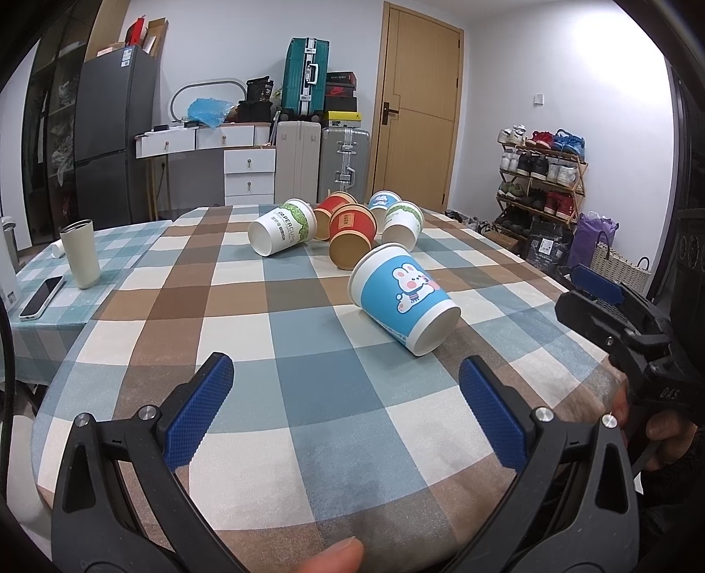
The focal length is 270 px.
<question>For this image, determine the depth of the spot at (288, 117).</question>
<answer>About 1.6 m</answer>
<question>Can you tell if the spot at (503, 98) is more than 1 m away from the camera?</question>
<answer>Yes</answer>
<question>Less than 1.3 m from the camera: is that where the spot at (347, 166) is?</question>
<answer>No</answer>
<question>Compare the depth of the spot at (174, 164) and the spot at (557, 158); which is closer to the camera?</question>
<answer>The spot at (557, 158)</answer>
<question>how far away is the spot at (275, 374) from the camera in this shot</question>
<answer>About 0.2 m</answer>
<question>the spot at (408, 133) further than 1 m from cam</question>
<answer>Yes</answer>
